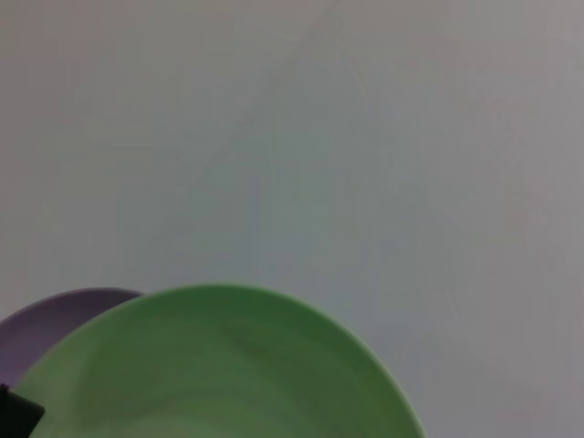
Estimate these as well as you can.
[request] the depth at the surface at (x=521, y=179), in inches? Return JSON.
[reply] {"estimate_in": 23.7}
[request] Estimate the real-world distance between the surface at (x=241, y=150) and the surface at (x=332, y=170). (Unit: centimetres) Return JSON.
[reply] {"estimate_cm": 11.2}
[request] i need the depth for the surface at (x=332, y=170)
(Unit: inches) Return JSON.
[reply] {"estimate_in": 24.9}
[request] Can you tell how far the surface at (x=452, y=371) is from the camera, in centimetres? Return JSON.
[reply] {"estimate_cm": 53.6}
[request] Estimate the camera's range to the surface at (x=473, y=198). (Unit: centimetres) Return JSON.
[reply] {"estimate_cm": 60.1}
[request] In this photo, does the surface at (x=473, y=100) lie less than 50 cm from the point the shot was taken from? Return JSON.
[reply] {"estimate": false}
